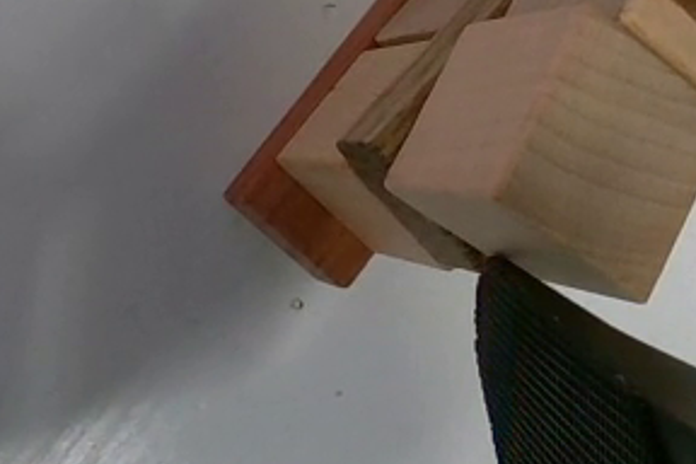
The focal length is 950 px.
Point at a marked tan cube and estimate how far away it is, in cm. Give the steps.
Position in the image: (559, 151)
Endpoints: (439, 80), (690, 205)
Size in the image = √((690 - 439)² + (205 - 80)²) = 280 px
True size ≈ 3.9 cm
Depth = focal length × true size / size in the image = 950 × 3.9 / 280 = 13.2 cm
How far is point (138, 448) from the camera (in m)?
0.19
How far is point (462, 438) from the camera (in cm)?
22.0
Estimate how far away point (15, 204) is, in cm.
18.3
